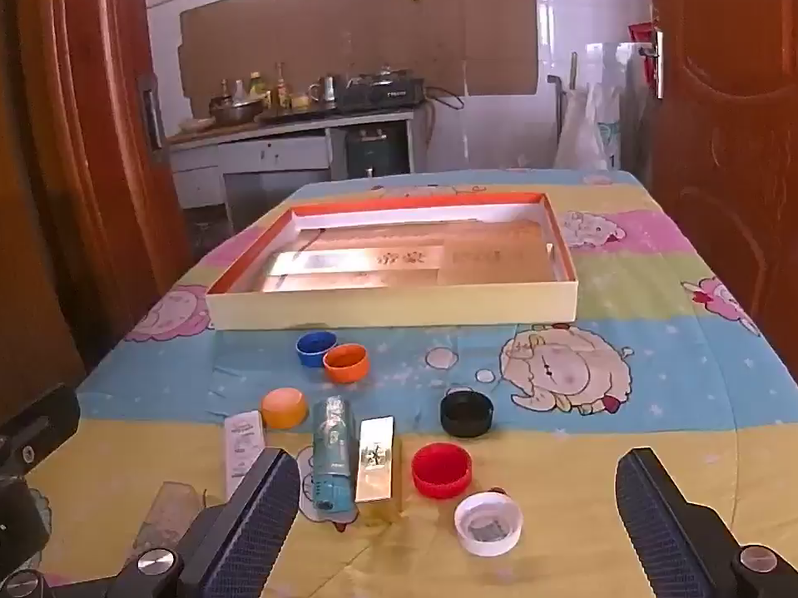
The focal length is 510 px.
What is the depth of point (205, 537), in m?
0.075
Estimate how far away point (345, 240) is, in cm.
53.5
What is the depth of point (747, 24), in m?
0.649
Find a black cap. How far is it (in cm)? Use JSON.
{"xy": [463, 412], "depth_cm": 28.5}
